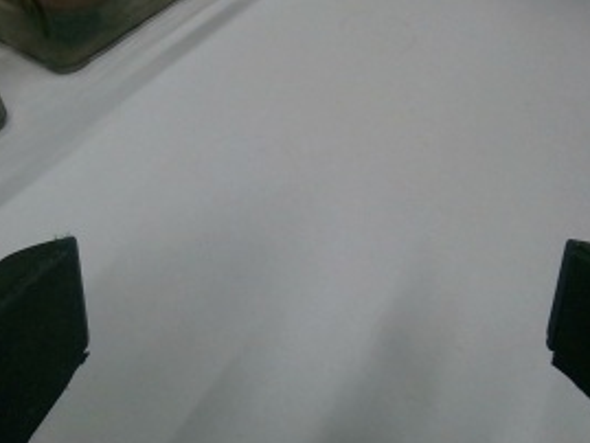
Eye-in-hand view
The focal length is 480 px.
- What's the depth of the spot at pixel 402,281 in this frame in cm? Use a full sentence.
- Measured from the camera, the spot at pixel 402,281 is 16.2 centimeters away.
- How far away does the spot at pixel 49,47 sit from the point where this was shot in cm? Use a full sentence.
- The spot at pixel 49,47 lies at roughly 19.8 centimeters from the camera.
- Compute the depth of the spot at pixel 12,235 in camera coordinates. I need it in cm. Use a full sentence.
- The spot at pixel 12,235 appears at a camera distance of 15.6 centimeters.
